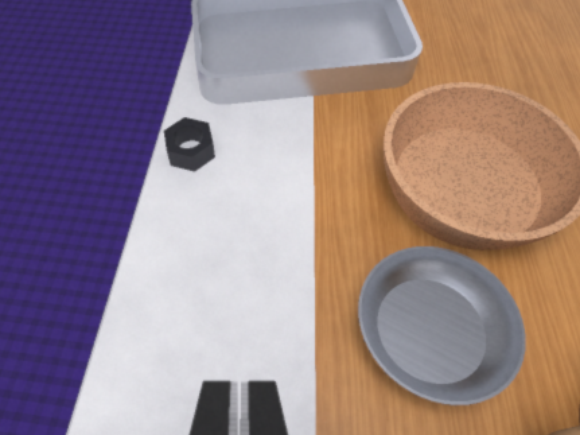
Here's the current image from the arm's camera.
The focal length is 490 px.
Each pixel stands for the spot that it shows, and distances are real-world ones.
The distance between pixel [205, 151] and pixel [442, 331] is 183mm.
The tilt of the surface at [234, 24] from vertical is 90 deg.
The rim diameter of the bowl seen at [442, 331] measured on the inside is 81mm.
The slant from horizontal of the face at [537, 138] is 71 deg.
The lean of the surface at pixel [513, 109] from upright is 14 deg.
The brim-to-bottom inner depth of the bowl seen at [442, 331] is 17mm.
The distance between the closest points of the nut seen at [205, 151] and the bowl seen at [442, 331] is 134mm.
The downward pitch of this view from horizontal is 59 deg.
